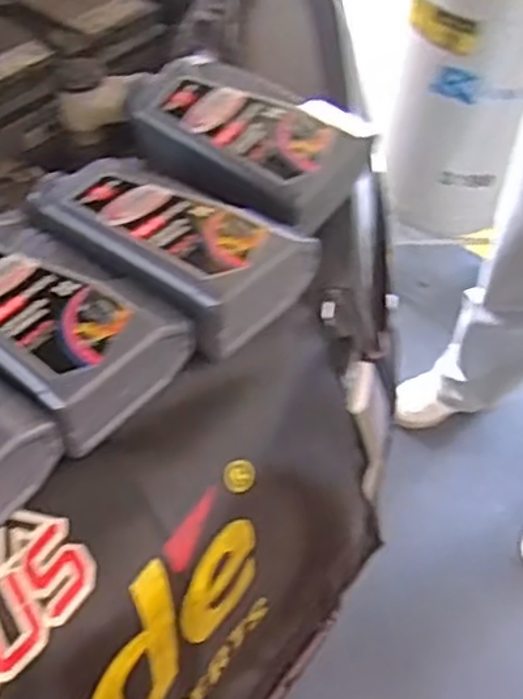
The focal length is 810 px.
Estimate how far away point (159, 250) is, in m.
0.603
